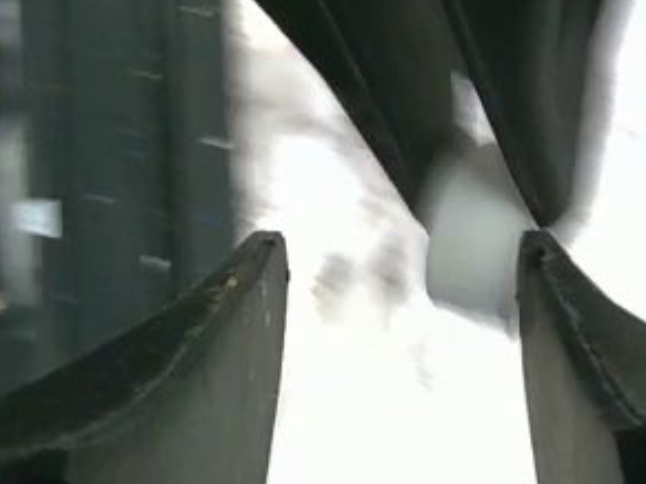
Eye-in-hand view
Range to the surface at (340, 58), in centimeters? 12.1cm
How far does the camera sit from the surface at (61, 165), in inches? 15.2in
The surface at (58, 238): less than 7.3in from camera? Nope
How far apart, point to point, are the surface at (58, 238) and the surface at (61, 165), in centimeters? 3.1cm
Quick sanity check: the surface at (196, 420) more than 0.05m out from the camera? Yep
